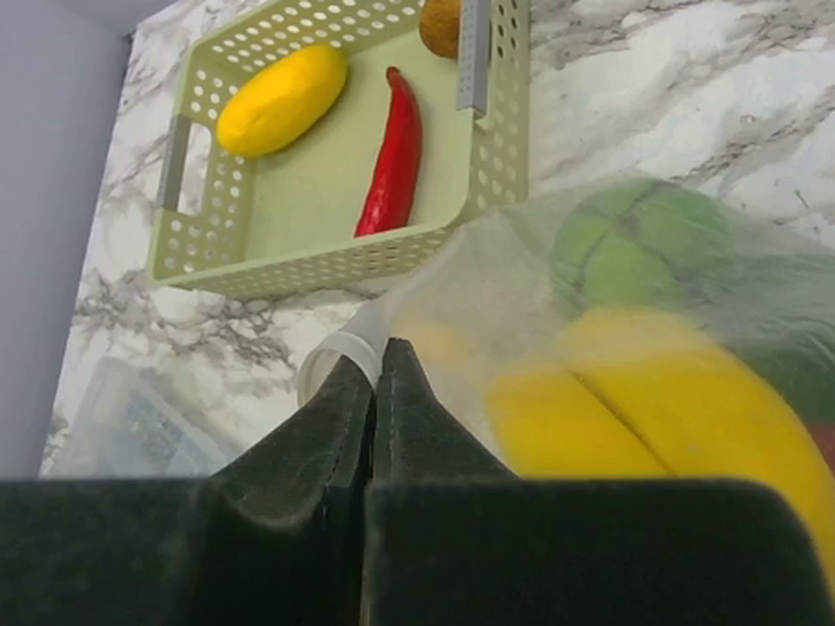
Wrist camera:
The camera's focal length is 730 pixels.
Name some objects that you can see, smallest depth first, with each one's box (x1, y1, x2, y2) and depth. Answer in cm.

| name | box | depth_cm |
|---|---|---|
| red chili pepper | [355, 66, 423, 236] | 48.0 |
| yellow mango | [216, 44, 347, 157] | 54.6 |
| clear plastic container | [50, 358, 242, 478] | 59.1 |

